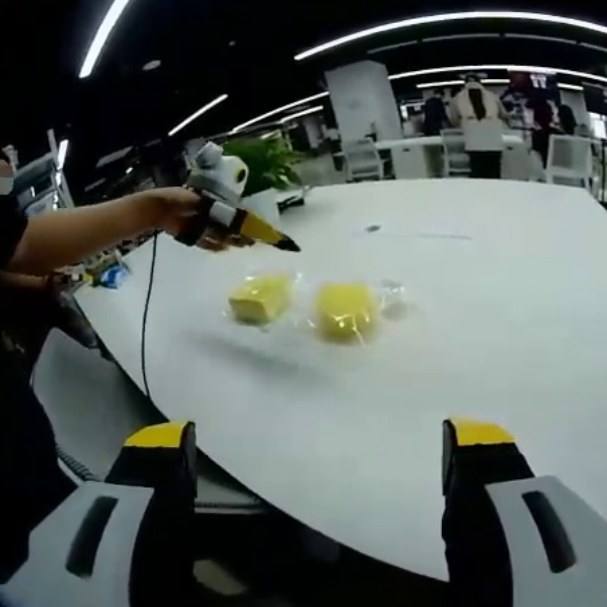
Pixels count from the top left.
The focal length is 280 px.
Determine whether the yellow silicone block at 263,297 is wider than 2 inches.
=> yep
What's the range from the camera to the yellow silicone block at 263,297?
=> 445 millimetres
